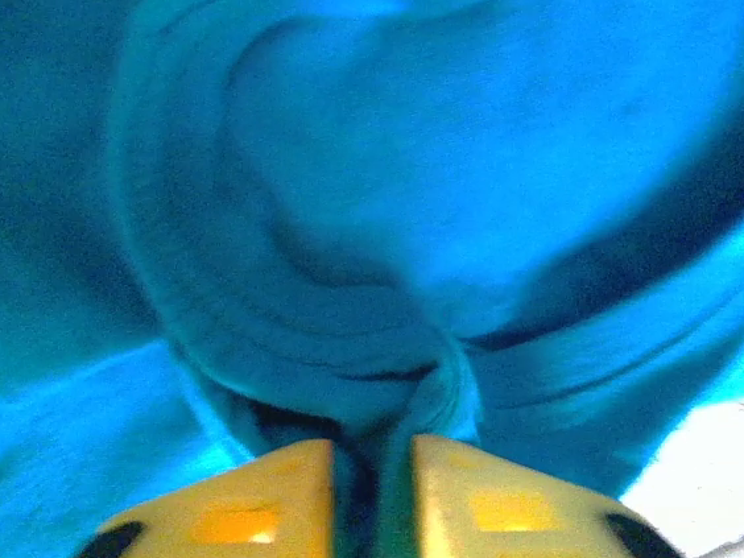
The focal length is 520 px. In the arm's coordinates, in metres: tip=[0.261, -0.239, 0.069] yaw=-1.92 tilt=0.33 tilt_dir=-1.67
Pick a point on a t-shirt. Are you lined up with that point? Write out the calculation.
T-shirt: at (437, 195)
Where the gripper would land: (349, 415)
Error right in the picture ≈ 0.028 m
Error up in the picture ≈ 0.039 m
Picture right, in the arm's axes = (cos(yaw), sin(yaw)) = (cos(-1.92), sin(-1.92)) = (-0.342, -0.940)
Picture up, in the arm's axes = (-sin(yaw), cos(yaw)) = (0.940, -0.342)
Move = error right × picture right + error up × picture up = 0.028 × (-0.342, -0.940) + 0.039 × (0.940, -0.342) = (0.027, -0.040) m
Target = tip + move = (0.261, -0.239) + (0.027, -0.040) = (0.288, -0.279) m
Distance to move = √(0.027² + (-0.040)²) = 0.048 m
Lined up (within 0.02 m)? 0.048 ≥ 0.02, so no
